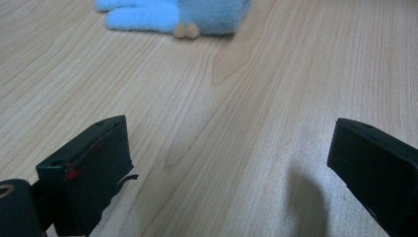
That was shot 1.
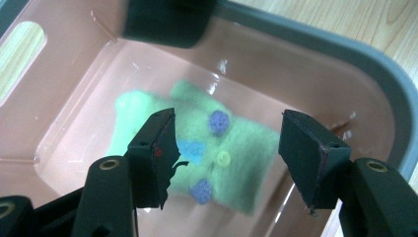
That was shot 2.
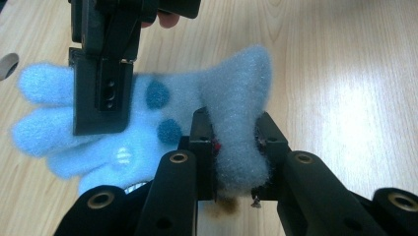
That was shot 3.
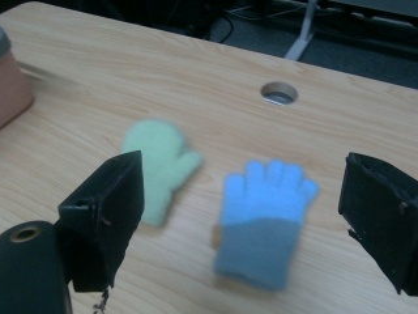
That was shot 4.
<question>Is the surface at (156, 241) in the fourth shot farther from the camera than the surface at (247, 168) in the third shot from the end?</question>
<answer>yep</answer>
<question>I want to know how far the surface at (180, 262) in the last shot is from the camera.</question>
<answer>approx. 23.6 cm</answer>
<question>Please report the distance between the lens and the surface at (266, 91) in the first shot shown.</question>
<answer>approx. 13.0 cm</answer>
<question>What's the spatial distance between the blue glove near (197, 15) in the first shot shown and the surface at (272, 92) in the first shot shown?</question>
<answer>approx. 7.4 cm</answer>
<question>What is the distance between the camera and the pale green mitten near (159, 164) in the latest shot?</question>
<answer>approx. 27.5 cm</answer>
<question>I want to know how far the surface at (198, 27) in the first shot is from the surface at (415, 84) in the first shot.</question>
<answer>approx. 14.3 cm</answer>
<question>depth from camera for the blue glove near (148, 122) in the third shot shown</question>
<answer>approx. 9.9 cm</answer>
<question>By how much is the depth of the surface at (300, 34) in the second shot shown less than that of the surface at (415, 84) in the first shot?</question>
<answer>2.8 cm</answer>
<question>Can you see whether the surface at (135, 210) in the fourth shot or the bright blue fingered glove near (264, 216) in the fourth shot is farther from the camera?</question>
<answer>the bright blue fingered glove near (264, 216) in the fourth shot</answer>
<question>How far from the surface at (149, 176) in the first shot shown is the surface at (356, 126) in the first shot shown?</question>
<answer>approx. 9.0 cm</answer>
